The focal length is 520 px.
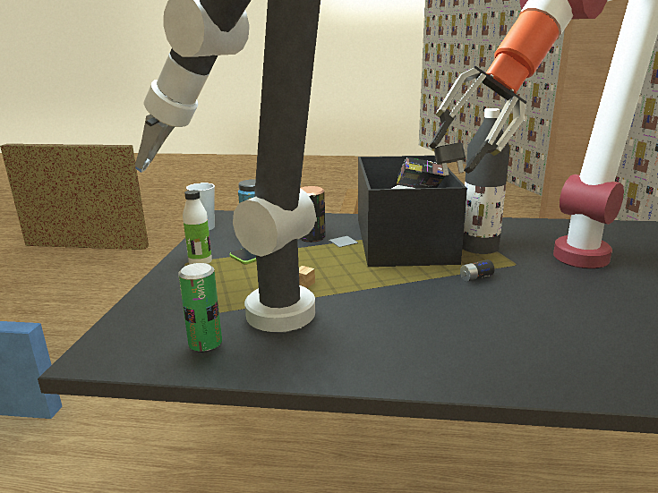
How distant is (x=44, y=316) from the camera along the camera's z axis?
2555mm

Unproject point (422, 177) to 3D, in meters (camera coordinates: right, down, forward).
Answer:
(0.211, -0.156, 1.176)

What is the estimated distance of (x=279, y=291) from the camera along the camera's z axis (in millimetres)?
871

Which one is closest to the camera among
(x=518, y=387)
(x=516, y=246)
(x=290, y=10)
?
(x=290, y=10)

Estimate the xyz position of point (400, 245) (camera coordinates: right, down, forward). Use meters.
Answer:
(0.150, -0.002, 1.092)

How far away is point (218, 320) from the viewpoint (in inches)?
32.62

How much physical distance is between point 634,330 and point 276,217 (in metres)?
0.618

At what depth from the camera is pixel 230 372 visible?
77.8 centimetres

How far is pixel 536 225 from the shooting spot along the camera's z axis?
131.9 cm

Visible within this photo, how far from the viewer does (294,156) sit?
77.9cm

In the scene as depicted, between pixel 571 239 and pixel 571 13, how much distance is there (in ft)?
1.713

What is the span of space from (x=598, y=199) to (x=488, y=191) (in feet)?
0.697

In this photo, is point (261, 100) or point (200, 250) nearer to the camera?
point (261, 100)

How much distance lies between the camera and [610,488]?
1530mm

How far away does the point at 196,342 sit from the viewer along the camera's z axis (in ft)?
2.682

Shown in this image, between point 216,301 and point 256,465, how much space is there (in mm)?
1033

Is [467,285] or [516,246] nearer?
[467,285]
